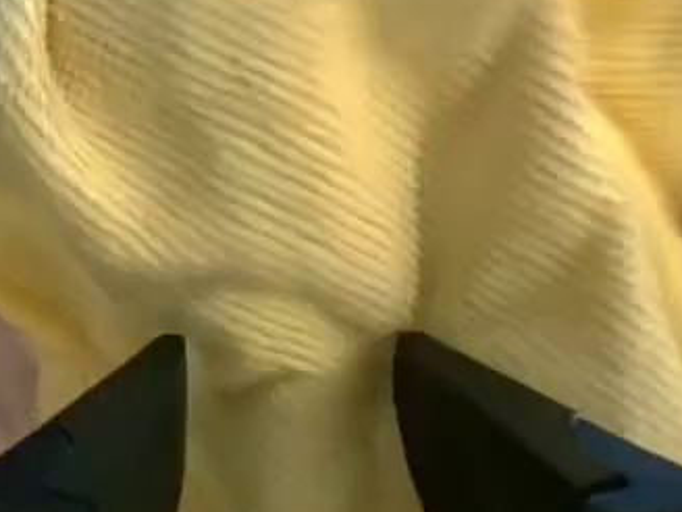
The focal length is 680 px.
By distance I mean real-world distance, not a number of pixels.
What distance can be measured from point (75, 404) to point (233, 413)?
0.124 ft

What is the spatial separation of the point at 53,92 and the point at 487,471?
0.241 feet

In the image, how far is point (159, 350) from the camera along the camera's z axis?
93 mm

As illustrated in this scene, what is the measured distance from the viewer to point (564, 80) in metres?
0.097

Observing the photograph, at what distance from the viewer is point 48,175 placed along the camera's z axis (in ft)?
0.291

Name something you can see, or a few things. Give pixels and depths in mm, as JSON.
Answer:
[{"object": "yellow towel", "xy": [285, 163], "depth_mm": 91}]

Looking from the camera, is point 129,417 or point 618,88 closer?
point 129,417

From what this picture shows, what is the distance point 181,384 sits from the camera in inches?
3.53

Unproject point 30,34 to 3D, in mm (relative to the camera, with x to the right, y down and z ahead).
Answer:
(-42, -30, 85)

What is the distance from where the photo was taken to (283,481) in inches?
4.38

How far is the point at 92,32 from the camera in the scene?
3.45 inches

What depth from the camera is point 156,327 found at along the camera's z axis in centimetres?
10.2

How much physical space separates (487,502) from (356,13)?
0.066 meters

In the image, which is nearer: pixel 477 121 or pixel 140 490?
pixel 140 490

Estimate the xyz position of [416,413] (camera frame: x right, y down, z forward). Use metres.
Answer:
(0.010, 0.022, 0.099)

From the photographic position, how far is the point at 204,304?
0.098 m

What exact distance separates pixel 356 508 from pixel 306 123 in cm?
6.7

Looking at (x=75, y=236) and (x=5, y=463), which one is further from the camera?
(x=75, y=236)
